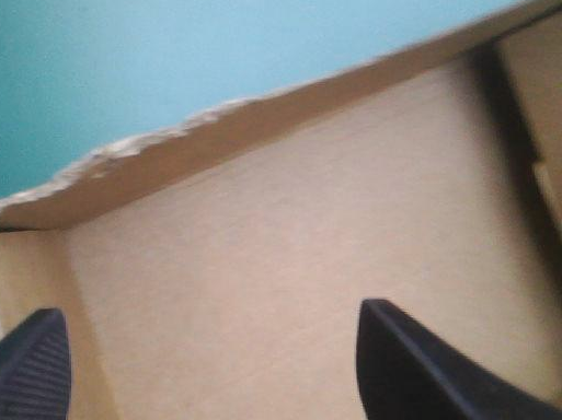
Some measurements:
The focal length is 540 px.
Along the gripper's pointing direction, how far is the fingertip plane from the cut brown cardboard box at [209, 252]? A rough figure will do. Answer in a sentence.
Along the gripper's pointing direction, the cut brown cardboard box lies ahead of the fingertips by 13 cm.
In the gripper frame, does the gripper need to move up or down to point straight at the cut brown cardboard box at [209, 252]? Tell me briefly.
Move the gripper down.
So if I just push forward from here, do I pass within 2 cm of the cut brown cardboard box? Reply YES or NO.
NO
